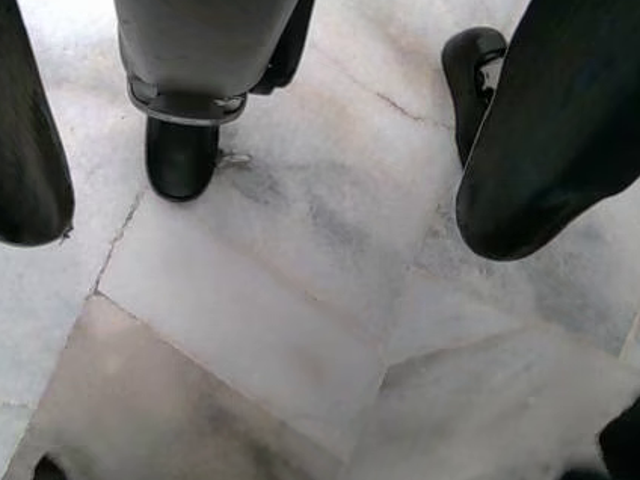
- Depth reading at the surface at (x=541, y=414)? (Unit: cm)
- It's 63.4 cm away.
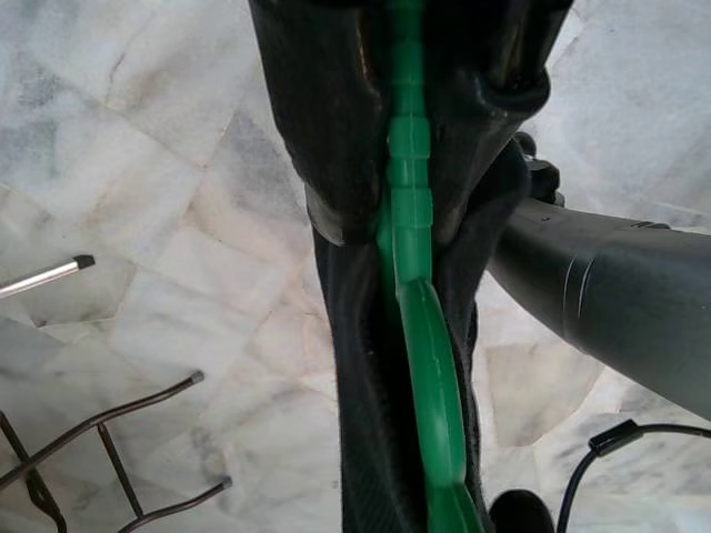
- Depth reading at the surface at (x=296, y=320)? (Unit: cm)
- It's 92.5 cm away.
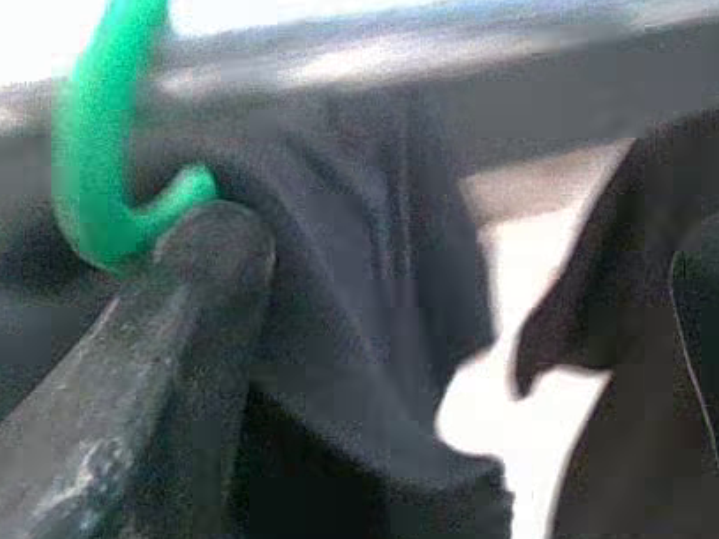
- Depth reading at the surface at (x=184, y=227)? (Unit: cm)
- It's 8.4 cm away.
